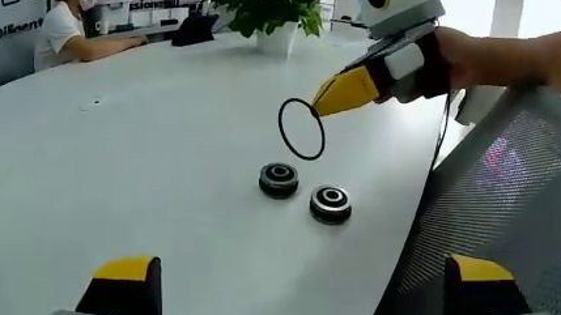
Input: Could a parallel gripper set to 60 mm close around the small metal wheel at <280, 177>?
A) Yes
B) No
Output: A
